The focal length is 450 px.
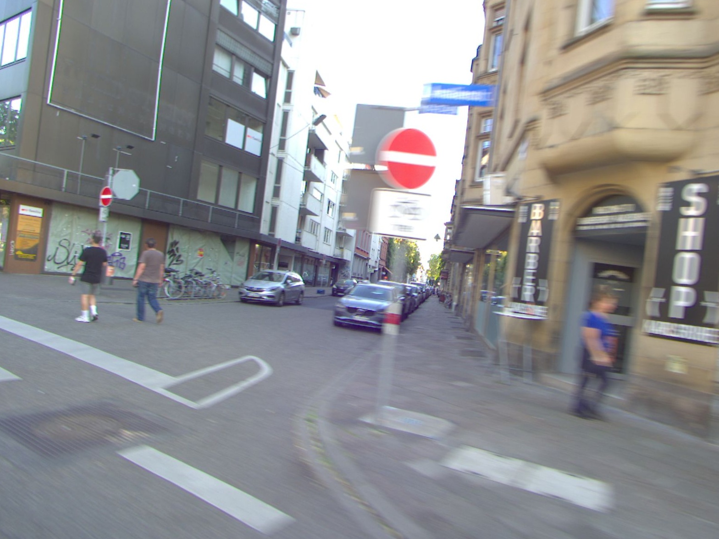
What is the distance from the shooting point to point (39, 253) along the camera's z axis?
17211 millimetres

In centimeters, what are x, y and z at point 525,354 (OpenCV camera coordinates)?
(291, 144, 784)

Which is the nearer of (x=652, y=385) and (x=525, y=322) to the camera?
(x=652, y=385)

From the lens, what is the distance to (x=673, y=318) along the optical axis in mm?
5687

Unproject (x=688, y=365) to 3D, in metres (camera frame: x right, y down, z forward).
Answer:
(4.08, 1.14, 5.46)

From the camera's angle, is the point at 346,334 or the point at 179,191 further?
the point at 179,191

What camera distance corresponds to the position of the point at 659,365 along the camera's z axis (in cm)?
578

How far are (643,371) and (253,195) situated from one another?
2284 centimetres

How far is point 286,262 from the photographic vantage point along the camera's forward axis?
111 feet

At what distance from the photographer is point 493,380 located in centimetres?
748

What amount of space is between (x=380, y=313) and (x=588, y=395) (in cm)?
820

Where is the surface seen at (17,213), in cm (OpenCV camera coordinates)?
(-1218, -191, 1655)

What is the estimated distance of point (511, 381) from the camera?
24.6 ft

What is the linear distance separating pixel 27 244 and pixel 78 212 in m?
2.13

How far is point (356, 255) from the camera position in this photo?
55.9 m

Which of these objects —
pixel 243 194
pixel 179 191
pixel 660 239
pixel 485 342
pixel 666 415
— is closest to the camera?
pixel 666 415

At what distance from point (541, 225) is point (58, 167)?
57.6ft

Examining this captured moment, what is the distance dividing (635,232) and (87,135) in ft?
63.1

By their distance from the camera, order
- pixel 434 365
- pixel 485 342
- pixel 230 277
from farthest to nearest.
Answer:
1. pixel 230 277
2. pixel 485 342
3. pixel 434 365

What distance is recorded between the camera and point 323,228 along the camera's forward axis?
44.1 m

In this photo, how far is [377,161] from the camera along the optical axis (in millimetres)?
4485

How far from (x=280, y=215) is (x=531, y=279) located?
24297 mm

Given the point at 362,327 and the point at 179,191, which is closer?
the point at 362,327
